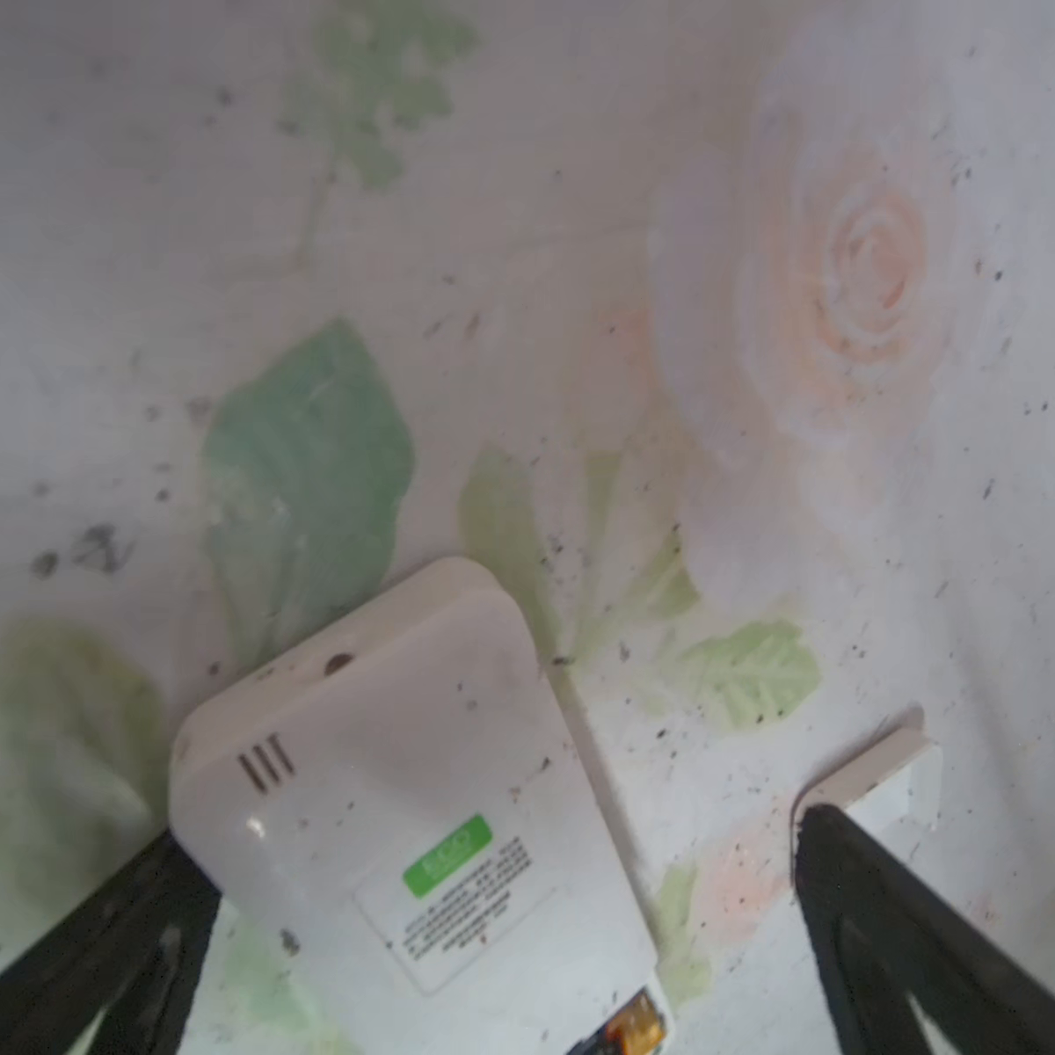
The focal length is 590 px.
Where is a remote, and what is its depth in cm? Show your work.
Position in the image: (386, 731)
Edge pixels: (253, 920), (583, 767)
Apparent size = √((583 − 253)² + (920 − 767)²) = 364 px
True size ≈ 5.4 cm
Depth = focal length × true size / apparent size = 590 × 5.4 / 364 = 8.8 cm
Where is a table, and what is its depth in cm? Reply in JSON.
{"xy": [603, 229], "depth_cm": 10.2}
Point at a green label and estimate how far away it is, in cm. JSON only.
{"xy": [447, 845], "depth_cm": 9.4}
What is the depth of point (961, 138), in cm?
13.6
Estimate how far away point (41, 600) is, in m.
0.079
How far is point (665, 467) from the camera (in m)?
0.120
